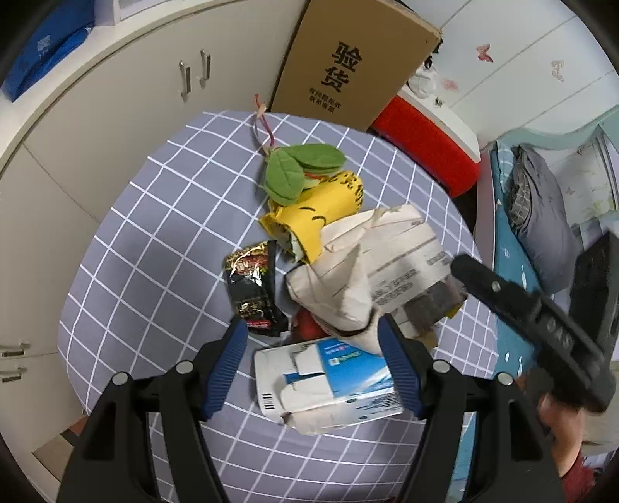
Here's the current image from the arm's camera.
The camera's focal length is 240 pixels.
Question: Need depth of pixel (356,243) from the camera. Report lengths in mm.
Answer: Maybe 204 mm.

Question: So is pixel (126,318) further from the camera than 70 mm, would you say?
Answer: yes

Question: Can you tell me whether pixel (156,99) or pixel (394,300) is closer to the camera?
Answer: That would be pixel (394,300).

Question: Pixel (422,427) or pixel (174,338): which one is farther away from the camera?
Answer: Pixel (422,427), it's more distant.

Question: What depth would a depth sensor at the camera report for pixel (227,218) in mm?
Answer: Approximately 212 mm.

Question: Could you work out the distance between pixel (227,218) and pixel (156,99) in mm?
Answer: Roughly 407 mm.

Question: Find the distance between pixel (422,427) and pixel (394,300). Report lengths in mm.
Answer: Best guess: 213 mm.

